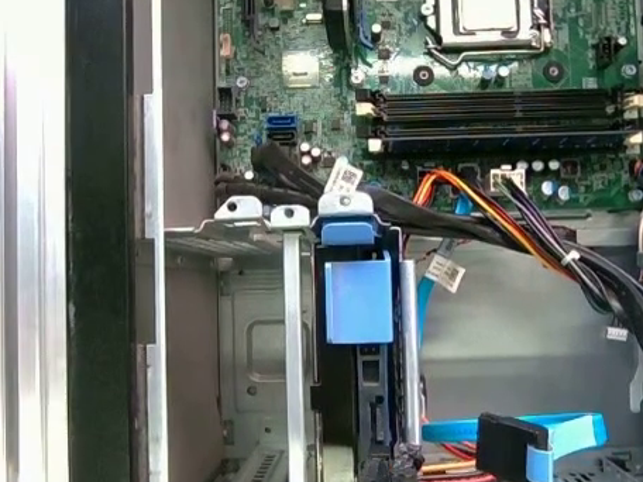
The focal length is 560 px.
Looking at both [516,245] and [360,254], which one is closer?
[360,254]

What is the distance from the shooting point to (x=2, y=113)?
0.36 meters

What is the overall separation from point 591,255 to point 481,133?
3.67 inches

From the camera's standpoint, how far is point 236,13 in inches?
13.10

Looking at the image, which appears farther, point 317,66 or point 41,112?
point 41,112

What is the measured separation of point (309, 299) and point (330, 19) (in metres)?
0.15

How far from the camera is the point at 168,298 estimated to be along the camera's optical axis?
0.801 ft

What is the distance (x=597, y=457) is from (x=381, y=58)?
0.867 ft

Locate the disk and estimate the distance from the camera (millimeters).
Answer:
[358, 302], 176 millimeters

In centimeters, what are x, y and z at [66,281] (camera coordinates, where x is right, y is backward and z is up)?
(-7.4, -16.6, -1.2)

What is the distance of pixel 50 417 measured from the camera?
0.34 m

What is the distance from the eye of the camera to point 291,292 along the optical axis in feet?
0.59

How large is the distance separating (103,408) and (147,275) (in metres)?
0.04

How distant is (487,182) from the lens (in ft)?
0.98

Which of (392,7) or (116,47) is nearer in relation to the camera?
(116,47)

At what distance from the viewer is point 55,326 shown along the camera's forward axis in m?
0.35

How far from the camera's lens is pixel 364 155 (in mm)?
320

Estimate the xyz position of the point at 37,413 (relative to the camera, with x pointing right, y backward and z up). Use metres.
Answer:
(-0.172, -0.343, -0.105)

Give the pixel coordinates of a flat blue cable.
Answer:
(580, 431)
